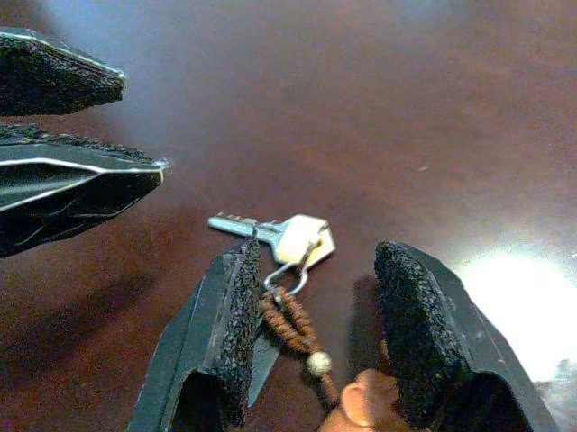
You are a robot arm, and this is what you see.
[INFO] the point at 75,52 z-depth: 11.7 cm
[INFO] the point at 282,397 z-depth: 10.8 cm
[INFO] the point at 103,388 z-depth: 11.6 cm
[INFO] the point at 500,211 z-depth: 12.7 cm
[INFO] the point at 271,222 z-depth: 13.3 cm
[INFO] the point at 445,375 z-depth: 6.7 cm
